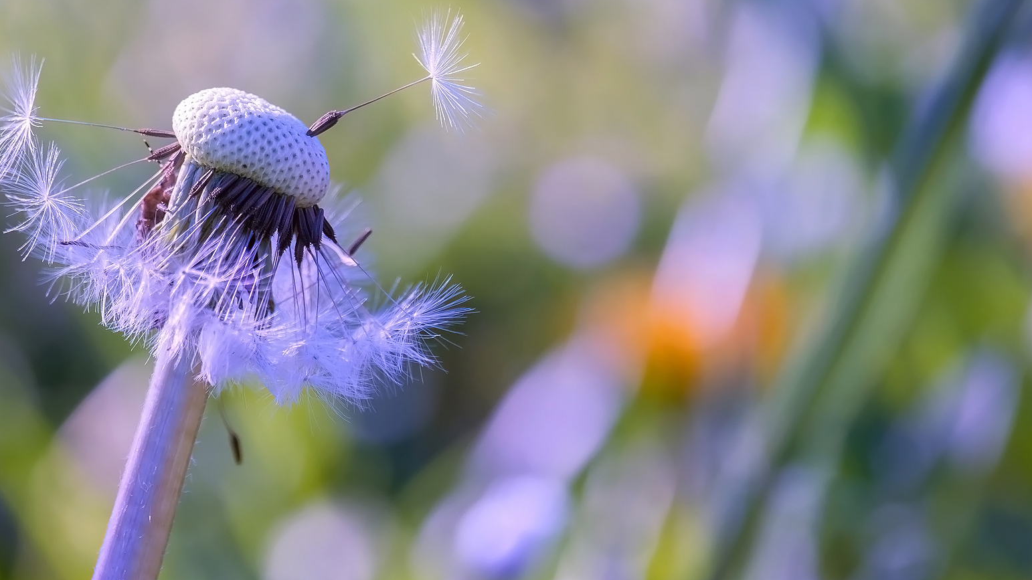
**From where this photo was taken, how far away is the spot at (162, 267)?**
11.1 centimetres

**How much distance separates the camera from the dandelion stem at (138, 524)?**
9.5 centimetres

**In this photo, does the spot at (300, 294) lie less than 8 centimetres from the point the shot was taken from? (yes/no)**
no

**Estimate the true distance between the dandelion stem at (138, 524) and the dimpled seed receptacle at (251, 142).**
3.1 centimetres

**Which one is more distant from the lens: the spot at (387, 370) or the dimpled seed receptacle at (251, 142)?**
the spot at (387, 370)

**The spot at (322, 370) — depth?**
12.2 centimetres

